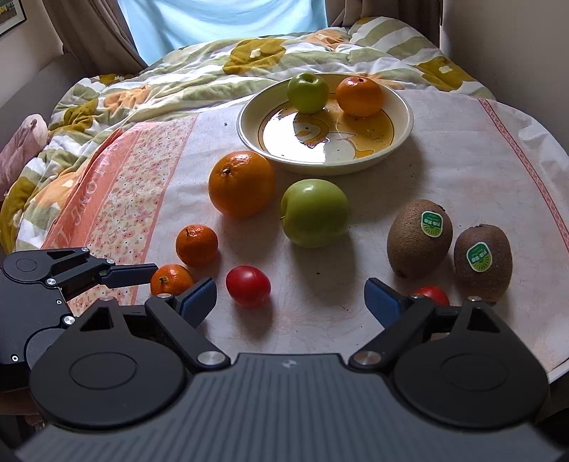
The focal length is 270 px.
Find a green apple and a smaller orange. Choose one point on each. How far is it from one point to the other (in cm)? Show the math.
Green apple: at (315, 207), depth ≈ 18.7 cm
Smaller orange: at (196, 241), depth ≈ 20.4 cm
Offset across the image ≈ 9.6 cm
Depth offset = 20.4 − 18.7 = 1.7 cm
Total distance = √(offset across the image² + depth offset²) = √(9.6² + 1.7²) = 9.7 cm
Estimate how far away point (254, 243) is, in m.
0.23
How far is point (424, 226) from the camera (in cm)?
16.9
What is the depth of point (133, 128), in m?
0.42
